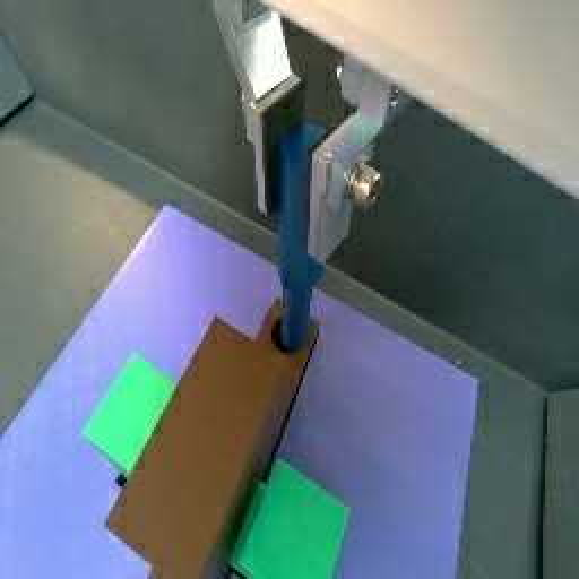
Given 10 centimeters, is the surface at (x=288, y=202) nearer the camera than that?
Nope.

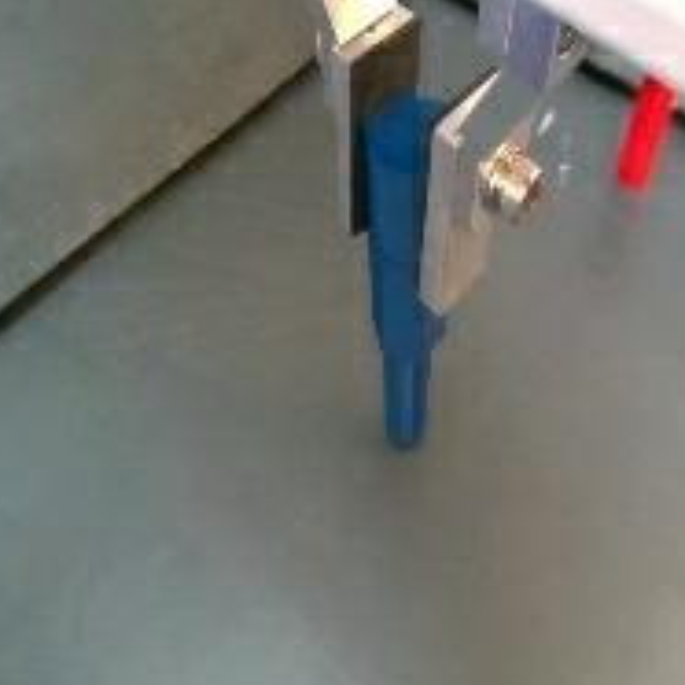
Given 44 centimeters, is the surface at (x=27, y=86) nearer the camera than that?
Yep.

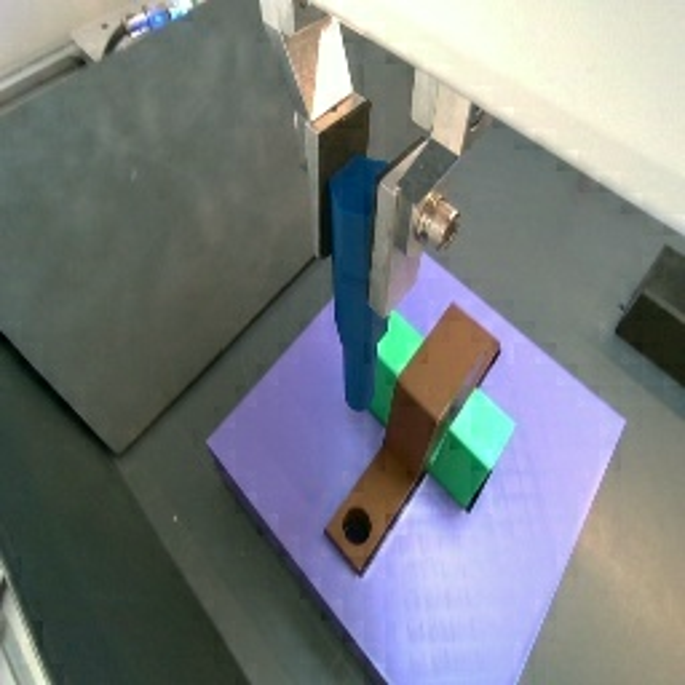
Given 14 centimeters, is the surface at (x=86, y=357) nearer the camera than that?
Nope.

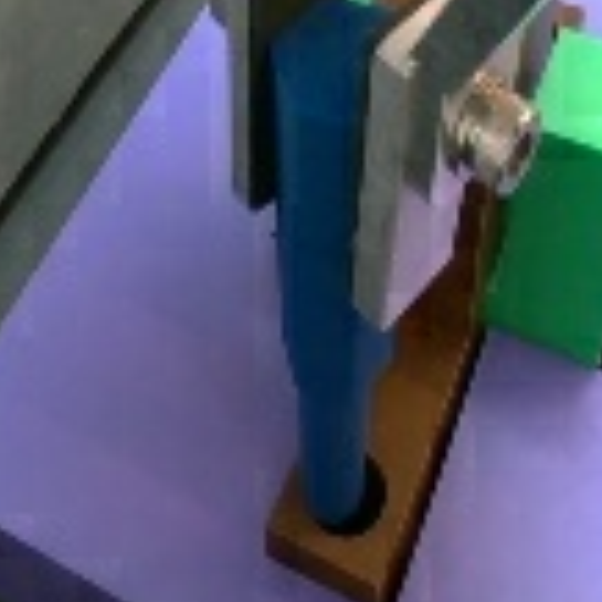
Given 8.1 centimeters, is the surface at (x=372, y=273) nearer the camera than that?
Nope.

